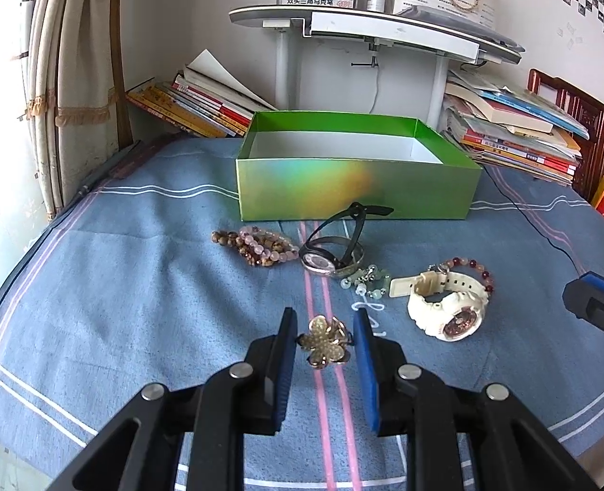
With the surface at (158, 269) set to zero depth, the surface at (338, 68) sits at 325 millimeters.
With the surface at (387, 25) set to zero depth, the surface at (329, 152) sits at 156 millimeters.
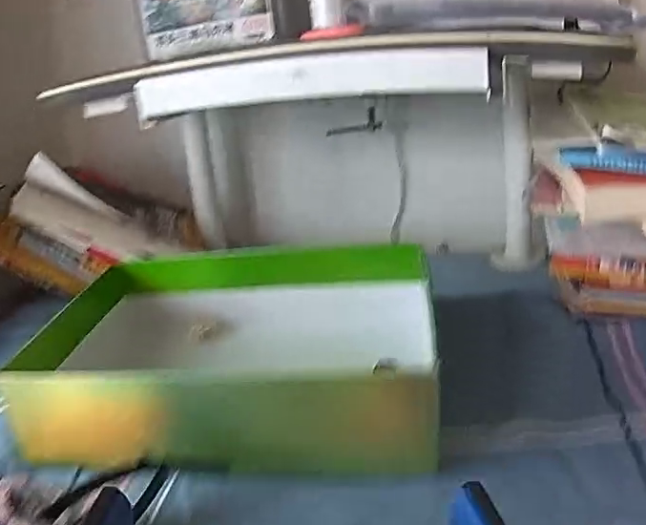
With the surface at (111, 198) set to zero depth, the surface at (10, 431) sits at -324 millimeters.
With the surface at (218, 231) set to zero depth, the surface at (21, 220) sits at -120 millimeters.
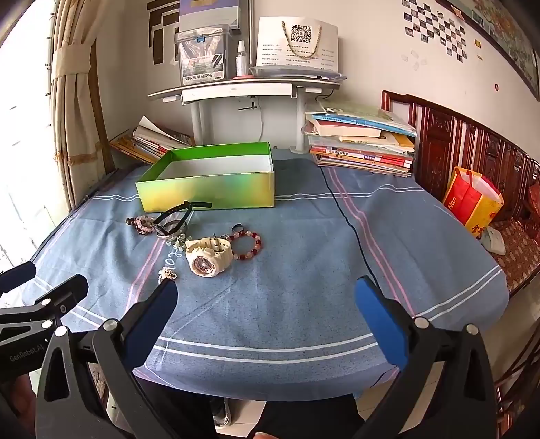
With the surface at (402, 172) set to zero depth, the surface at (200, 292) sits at -271 millimeters.
